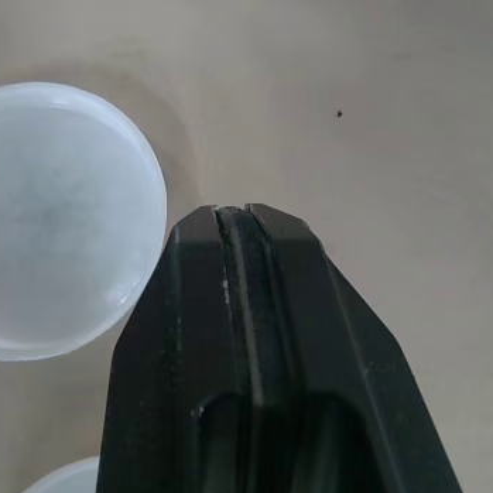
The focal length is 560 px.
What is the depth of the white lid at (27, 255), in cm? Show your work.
True size ≈ 6.9 cm
Opposite edges: (27, 84), (27, 359)
Size in the image = 359 − 84 = 275 px
Depth = focal length × true size / size in the image = 560 × 6.9 / 275 = 14.1 cm
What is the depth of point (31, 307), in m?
0.136
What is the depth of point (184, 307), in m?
0.065
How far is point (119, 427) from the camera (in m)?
0.058
